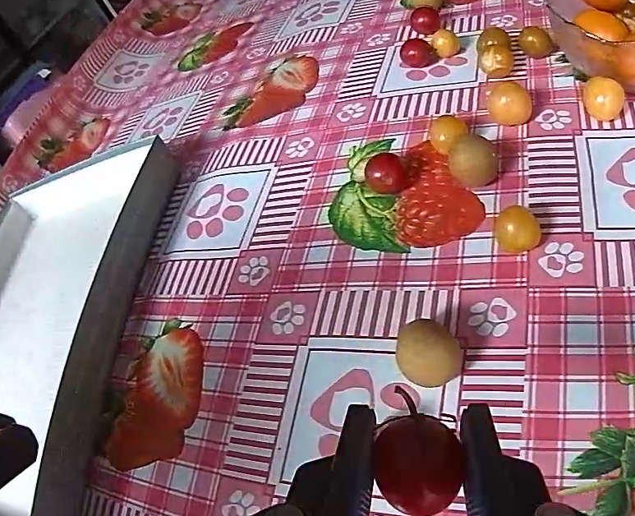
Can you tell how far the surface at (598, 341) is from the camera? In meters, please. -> 0.172 m
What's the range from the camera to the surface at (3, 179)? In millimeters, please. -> 441 mm
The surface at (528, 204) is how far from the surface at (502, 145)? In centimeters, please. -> 4.6 cm
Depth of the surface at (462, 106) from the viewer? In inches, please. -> 11.1 in
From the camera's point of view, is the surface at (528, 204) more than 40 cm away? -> No
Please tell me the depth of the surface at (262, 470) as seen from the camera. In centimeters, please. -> 20.3 cm
